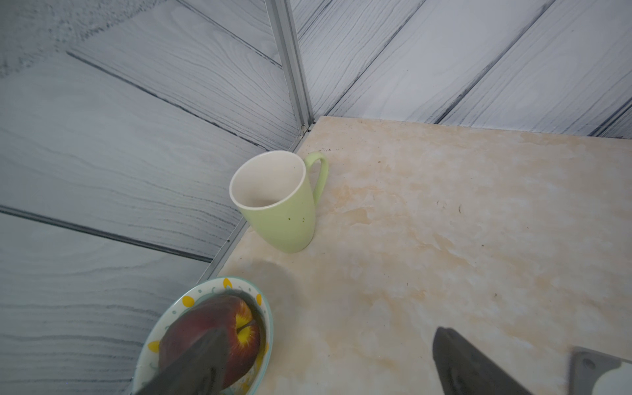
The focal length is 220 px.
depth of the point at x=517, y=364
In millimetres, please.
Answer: Roughly 185 mm
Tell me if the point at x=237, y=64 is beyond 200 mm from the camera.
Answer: Yes
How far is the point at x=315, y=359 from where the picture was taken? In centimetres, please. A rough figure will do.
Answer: Roughly 21 cm
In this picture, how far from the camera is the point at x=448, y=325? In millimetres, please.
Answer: Roughly 208 mm
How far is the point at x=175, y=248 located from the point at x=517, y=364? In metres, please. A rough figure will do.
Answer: Roughly 0.40 m
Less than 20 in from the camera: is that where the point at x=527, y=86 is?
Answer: Yes
